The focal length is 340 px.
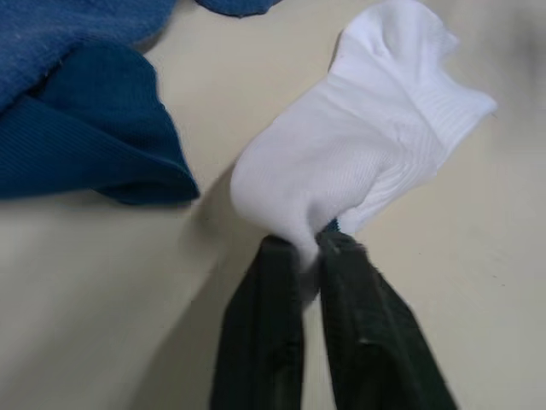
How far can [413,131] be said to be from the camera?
16.3cm

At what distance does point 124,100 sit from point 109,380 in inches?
3.59

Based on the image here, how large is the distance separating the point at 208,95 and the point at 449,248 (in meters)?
0.127

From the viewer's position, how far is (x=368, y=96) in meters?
0.169

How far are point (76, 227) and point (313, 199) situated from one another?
0.245ft

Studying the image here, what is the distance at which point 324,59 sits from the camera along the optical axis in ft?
0.648

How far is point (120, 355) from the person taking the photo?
0.306 ft

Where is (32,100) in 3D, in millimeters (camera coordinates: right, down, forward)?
(-70, -30, 97)

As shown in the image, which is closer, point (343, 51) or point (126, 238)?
point (126, 238)

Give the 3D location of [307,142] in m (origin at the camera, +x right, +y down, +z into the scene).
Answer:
(0.013, -0.024, 0.128)

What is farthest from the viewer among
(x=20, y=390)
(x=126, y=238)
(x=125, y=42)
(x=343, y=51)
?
(x=343, y=51)

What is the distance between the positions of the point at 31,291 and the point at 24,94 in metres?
0.057

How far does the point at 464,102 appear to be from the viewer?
0.201m

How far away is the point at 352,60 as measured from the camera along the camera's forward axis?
0.186 meters

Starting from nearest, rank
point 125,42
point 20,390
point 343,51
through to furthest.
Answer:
1. point 20,390
2. point 125,42
3. point 343,51

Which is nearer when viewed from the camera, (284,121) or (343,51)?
(284,121)

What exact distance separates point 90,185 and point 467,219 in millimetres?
159

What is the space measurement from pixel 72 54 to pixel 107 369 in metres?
0.100

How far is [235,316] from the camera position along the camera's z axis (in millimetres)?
66

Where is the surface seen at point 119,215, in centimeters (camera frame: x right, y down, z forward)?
(-5.1, 0.4, 11.1)

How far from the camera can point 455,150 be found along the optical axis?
184 millimetres

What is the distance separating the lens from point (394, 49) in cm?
19.6

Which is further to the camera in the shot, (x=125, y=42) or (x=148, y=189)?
(x=125, y=42)
